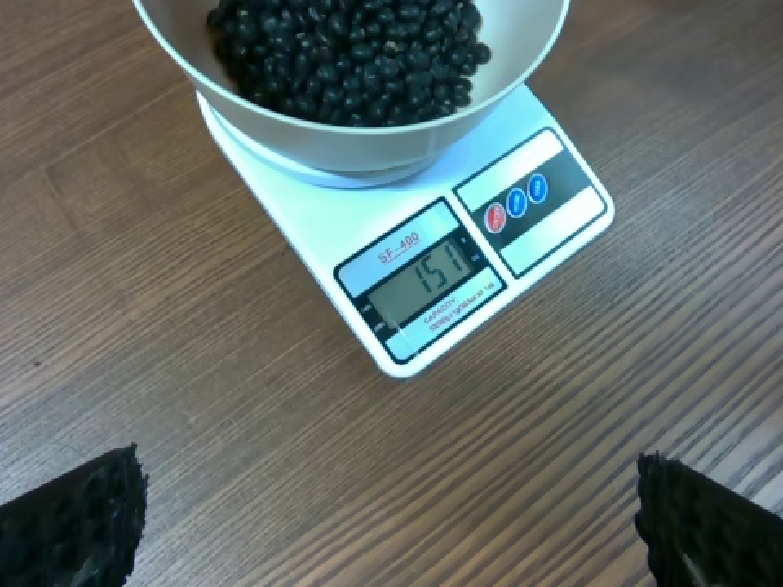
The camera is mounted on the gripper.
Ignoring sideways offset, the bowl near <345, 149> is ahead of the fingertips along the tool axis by 0.120 m.
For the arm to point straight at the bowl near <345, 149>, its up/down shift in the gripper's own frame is 0.036 m up.
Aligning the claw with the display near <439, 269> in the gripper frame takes 0.017 m to the right and 0.029 m down.
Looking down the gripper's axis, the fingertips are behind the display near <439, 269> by 0.163 m.
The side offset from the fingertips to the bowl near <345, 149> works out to 0.020 m to the left.
